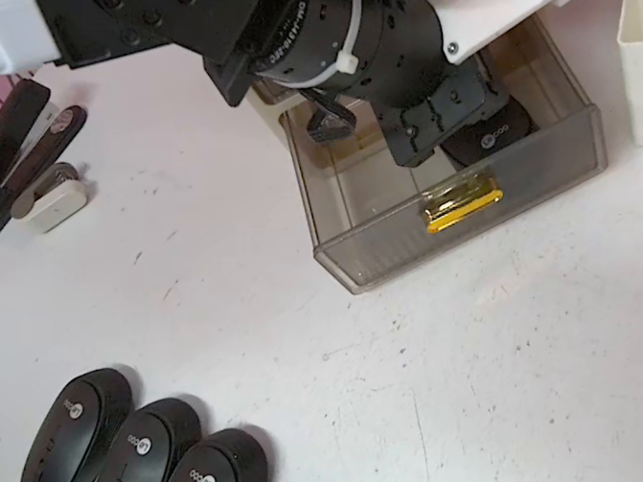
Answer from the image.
Question: Which is more close to camera, pixel (609, 296) or pixel (290, 255)?
Answer: pixel (609, 296)

Question: Which is more close to camera, pixel (425, 247) or pixel (89, 31)?
Answer: pixel (89, 31)

Question: Which is more close to camera, pixel (149, 445) or pixel (565, 472)?
Answer: pixel (565, 472)

Question: Depth to pixel (66, 33), please. In millimetres, please. A rough figure will do.
Answer: 248 millimetres

Question: What distance is there between pixel (66, 33) and pixel (290, 255) (millimetres)? A rough figure will do.
Answer: 273 millimetres

